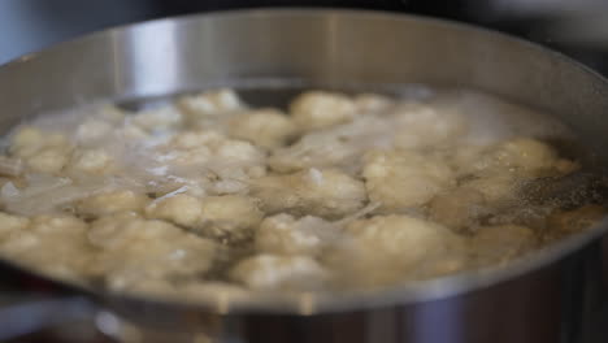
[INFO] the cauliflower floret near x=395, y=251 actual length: 5.0 centimeters
